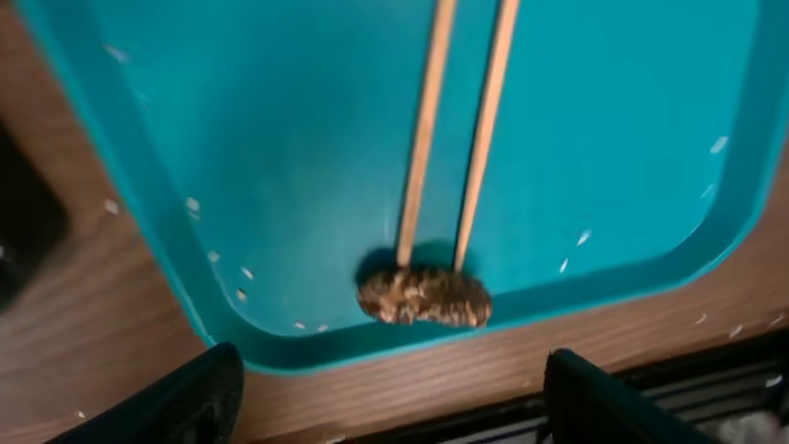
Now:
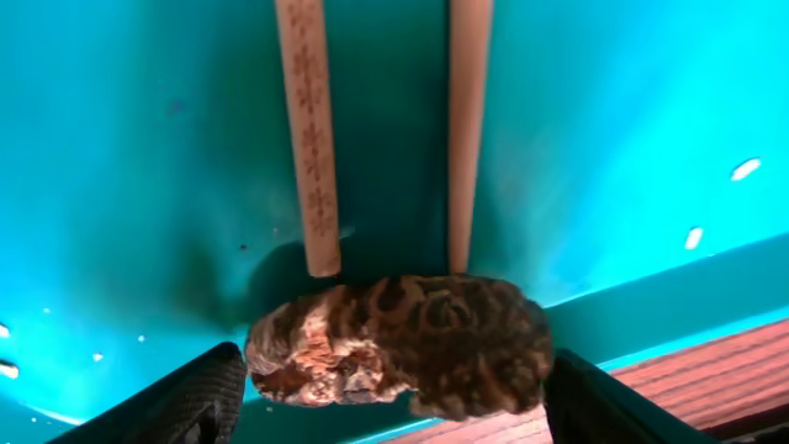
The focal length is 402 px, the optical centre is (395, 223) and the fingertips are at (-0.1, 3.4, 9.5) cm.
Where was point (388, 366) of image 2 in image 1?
[427, 303]
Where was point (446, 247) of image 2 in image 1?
[454, 260]
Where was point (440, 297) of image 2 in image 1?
[451, 280]
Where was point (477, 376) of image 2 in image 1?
[465, 309]
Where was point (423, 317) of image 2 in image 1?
[446, 285]
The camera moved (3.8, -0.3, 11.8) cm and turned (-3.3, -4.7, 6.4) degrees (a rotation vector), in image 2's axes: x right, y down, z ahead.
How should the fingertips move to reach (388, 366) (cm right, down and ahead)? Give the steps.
Same point in image 1: (427, 303)
Lens distortion: small
Without the rotation = (427, 303) rotated by (3.3, 4.7, -6.4) degrees = (467, 274)
Shift in y = 274 - 366 = -92 px
Pixels from centre = 274 - 223 = 51 px
Depth = (focal length * move down - pixels from centre * move ahead) / shift = (402 * (-0.3) - 51 * 11.8) / (-92) = (-120.6 - 601.8) / (-92) = -722.4 / (-92) = 7.9 cm
Right of the camera = (x - centre x) * depth / focal length = (388 - 395) * 7.9 / 402 = -0.1 cm
Down from the camera = (y - centre y) * depth / focal length = (366 - 223) * 7.9 / 402 = 2.8 cm
From the fingertips = (right, down, depth) - fingertips = (-0.1, 2.8, 7.9) - (-0.1, 3.4, 9.5) = (0.0, -0.6, -1.6) cm
Between the fingers? maybe
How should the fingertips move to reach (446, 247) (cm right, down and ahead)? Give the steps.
Same point in image 1: (454, 260)
Lens distortion: small
Without the rotation = (454, 260) rotated by (3.3, 4.7, -6.4) degrees = (490, 228)
Shift in x = 490 - 446 = 44 px
Pixels from centre = 490 - 395 = 95 px
Depth = (focal length * move right - pixels from centre * move ahead) / shift = (402 * 3.8 - 95 * 11.8) / 44 = (1527.6 - 1121) / 44 = 406.6 / 44 = 9.2 cm
Right of the camera = (x - centre x) * depth / focal length = (446 - 395) * 9.2 / 402 = 1.2 cm
Down from the camera = (y - centre y) * depth / focal length = (247 - 223) * 9.2 / 402 = 0.5 cm
From the fingertips = (right, down, depth) - fingertips = (1.2, 0.5, 9.2) - (-0.1, 3.4, 9.5) = (1.3, -2.9, -0.3) cm
Between the fingers? no
